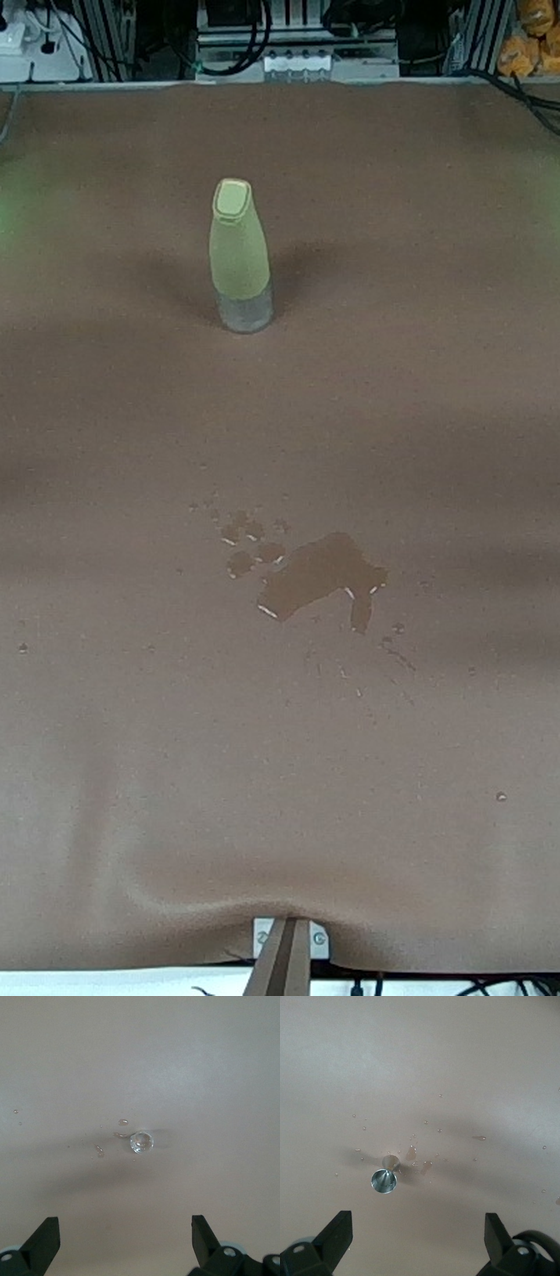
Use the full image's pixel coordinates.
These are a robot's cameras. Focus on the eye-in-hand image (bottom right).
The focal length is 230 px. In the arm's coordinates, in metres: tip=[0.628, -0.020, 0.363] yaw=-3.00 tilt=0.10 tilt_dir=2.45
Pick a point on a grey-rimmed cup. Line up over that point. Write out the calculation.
Grey-rimmed cup: at (384, 1180)
Spot straight below the gripper: (418, 1140)
Error right in the picture ≈ -0.066 m
Error up in the picture ≈ -0.057 m
Picture right, in the arm's axes = (cos(yaw), sin(yaw)) = (cos(-3.00), sin(-3.00)) = (-0.990, -0.141)
Picture up, in the arm's axes = (-sin(yaw), cos(yaw)) = (0.141, -0.990)
Move = error right × picture right + error up × picture up = -0.066 × (-0.990, -0.141) + (-0.057) × (0.141, -0.990) = (0.057, 0.066) m
Target = tip + move = (0.628, -0.020) + (0.057, 0.066) = (0.685, 0.046) m
Length of the move = √(0.057² + 0.066²) = 0.087 m
Lined up before the move (within 0.02 m)? 0.087 ≥ 0.02, so no
